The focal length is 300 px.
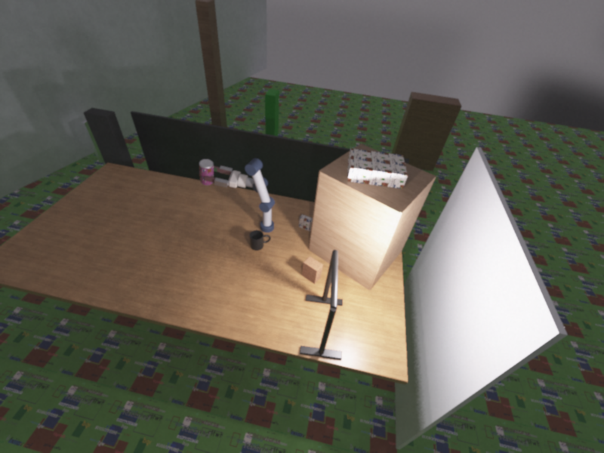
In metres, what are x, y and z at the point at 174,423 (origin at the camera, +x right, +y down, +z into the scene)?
(-0.698, 1.083, 1.653)

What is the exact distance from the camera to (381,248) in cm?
118.7

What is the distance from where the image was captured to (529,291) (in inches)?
33.63

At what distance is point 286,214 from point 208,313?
2.301 feet

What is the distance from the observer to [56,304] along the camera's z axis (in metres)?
2.099

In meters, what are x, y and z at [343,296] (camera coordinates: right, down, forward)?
(0.186, 0.309, 1.336)

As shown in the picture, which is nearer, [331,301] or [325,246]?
[331,301]

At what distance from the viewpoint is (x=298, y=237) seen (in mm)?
1575

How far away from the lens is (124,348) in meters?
1.921

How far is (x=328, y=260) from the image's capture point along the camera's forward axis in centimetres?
145.2

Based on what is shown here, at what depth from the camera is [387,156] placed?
1194mm

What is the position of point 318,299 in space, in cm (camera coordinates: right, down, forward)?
(7.3, 31.4, 130.1)

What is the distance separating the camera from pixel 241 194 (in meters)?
1.794

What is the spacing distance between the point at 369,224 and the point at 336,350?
1.629 feet

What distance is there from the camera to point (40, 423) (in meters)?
1.607

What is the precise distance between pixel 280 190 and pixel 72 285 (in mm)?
1356

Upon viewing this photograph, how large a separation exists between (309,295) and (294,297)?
0.063 meters

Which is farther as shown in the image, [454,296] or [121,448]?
[121,448]

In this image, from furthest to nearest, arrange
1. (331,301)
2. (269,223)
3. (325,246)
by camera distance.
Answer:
(269,223) → (325,246) → (331,301)

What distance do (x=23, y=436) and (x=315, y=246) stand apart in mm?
1807

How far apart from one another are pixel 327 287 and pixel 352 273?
0.211m

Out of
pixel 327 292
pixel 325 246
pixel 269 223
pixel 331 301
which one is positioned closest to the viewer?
pixel 331 301
